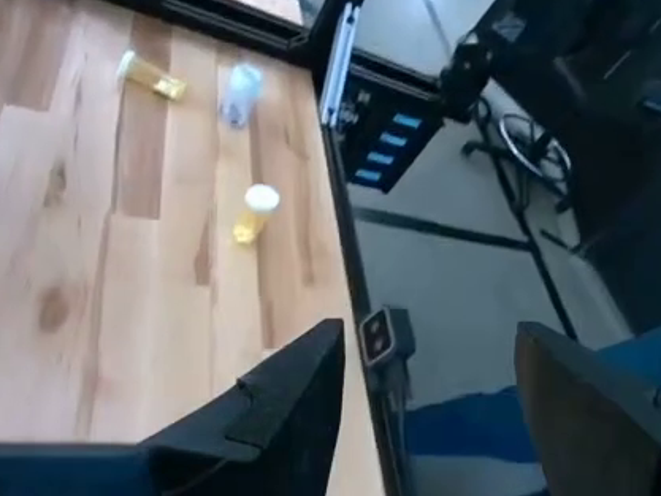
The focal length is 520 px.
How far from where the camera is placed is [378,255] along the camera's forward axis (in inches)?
68.33

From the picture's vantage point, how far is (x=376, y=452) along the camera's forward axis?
0.431 m

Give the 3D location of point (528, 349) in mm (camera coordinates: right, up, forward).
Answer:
(38, -19, 94)

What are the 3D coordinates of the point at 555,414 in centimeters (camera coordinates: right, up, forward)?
(3.8, -2.8, 8.2)

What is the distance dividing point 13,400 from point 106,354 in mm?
61

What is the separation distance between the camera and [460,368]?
1.604 metres

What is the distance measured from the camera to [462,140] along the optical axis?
2.421 meters

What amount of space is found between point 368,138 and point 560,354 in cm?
75.4

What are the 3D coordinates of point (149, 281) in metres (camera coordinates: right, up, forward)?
(-0.145, -0.027, 0.439)

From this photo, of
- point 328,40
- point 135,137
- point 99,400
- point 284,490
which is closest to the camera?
point 284,490

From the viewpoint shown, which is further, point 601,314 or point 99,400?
point 601,314

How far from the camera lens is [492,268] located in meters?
1.962

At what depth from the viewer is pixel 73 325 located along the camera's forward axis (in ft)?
1.293

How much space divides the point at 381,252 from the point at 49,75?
4.338 feet

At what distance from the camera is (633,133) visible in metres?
2.172

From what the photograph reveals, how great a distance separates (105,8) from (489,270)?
163.2cm

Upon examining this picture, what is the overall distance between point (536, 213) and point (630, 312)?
610 mm

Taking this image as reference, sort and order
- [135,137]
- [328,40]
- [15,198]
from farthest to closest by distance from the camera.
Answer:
1. [328,40]
2. [135,137]
3. [15,198]

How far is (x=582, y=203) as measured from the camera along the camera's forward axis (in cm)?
238.0

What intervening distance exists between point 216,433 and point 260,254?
0.443 meters

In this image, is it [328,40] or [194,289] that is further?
[328,40]

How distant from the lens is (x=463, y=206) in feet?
6.926
